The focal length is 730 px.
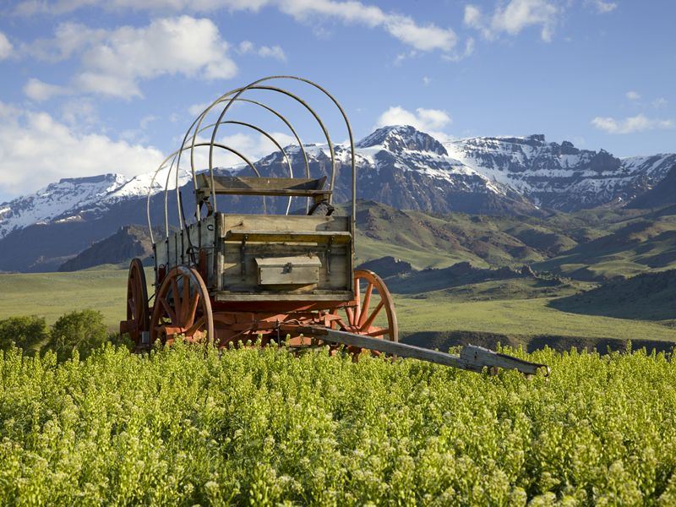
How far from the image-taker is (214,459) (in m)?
5.95

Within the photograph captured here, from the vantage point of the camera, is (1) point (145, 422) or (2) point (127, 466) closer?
(2) point (127, 466)

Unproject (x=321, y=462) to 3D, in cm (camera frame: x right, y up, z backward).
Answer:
(-12, -147, -514)

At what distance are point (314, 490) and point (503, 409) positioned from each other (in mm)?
3261

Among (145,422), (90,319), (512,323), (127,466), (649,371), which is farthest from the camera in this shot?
(512,323)

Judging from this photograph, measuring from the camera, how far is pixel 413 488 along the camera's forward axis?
193 inches

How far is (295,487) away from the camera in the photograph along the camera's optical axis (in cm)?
472

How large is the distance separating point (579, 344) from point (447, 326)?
15924mm

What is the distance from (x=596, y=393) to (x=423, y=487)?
3.34 meters

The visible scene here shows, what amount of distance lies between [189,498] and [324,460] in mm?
1145

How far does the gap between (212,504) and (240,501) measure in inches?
18.5

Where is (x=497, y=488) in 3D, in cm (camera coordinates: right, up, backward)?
(91, -134, -418)

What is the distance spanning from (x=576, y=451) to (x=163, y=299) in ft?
31.4

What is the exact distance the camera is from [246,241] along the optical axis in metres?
11.2

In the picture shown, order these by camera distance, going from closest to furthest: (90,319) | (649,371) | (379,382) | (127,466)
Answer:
1. (127,466)
2. (379,382)
3. (649,371)
4. (90,319)

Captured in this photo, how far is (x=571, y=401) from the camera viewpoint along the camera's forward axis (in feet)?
23.5

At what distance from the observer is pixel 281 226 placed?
11602 mm

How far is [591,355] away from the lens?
38.3 ft

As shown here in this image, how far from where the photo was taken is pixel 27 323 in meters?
29.7

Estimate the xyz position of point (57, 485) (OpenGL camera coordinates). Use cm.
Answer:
(-184, -152, -479)

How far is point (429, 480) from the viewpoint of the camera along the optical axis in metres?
4.66

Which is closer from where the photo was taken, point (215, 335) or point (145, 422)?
point (145, 422)
